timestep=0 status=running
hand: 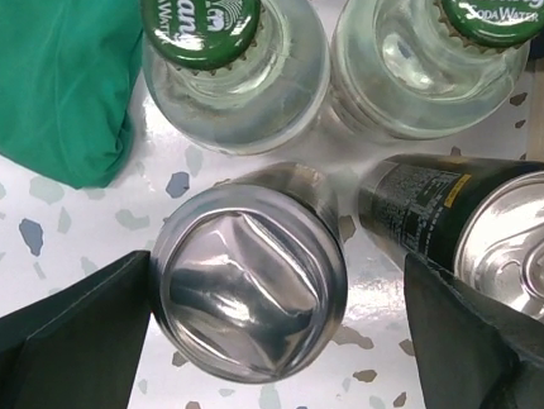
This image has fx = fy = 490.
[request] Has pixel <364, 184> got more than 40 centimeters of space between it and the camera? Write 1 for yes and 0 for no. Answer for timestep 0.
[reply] 0
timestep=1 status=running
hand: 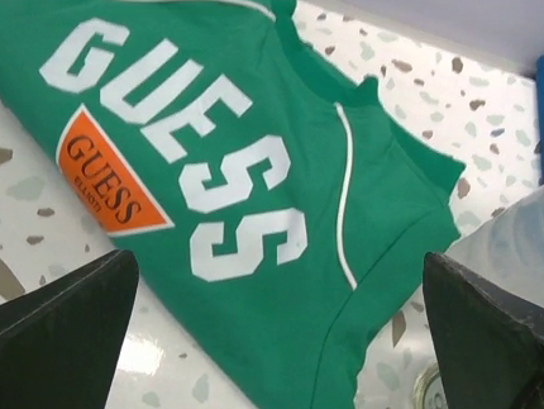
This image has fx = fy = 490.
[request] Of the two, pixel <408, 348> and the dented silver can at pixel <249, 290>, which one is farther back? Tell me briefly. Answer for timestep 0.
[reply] Pixel <408, 348> is farther.
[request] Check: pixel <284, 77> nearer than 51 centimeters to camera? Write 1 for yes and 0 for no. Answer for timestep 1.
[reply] 1
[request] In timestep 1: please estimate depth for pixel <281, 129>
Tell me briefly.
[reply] 35.0 centimeters, roughly.
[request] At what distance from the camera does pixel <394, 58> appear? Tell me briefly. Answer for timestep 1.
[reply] That's 46.3 centimeters.
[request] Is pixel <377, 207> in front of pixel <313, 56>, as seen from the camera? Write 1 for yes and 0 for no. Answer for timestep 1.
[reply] 1
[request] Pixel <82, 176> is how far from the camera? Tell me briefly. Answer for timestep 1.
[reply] It's roughly 32.3 centimeters from the lens.
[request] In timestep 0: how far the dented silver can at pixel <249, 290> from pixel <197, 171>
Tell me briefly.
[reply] roughly 16.1 centimeters
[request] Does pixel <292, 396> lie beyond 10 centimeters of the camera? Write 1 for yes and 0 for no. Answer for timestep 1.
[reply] 1
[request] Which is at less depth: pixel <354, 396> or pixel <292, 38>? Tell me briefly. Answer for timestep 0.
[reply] The closer one is pixel <292, 38>.
